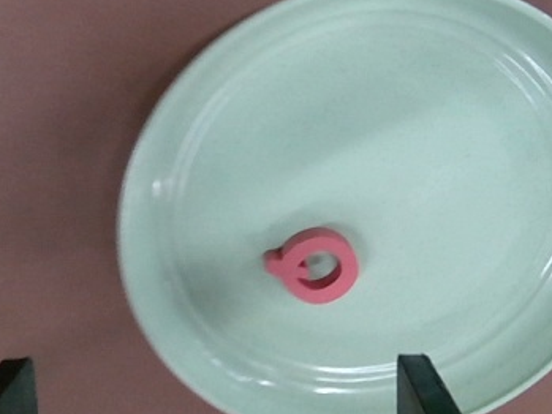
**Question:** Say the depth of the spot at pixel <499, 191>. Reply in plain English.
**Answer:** The spot at pixel <499, 191> has a depth from the camera of 0.255 meters.

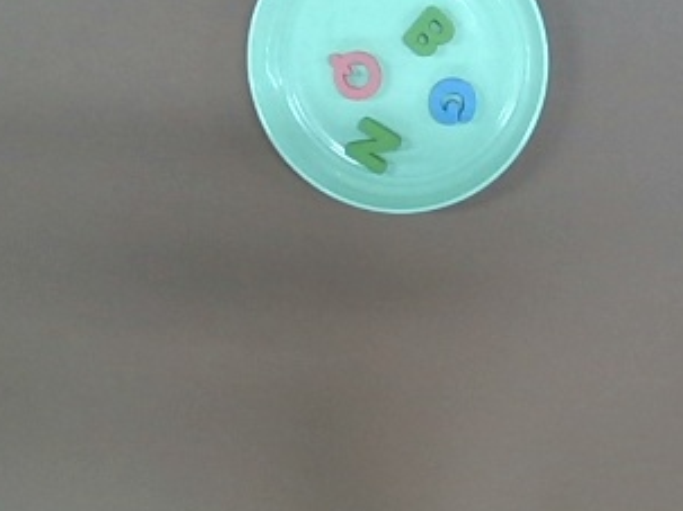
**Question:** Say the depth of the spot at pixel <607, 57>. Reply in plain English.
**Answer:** The spot at pixel <607, 57> has a depth from the camera of 0.560 meters.

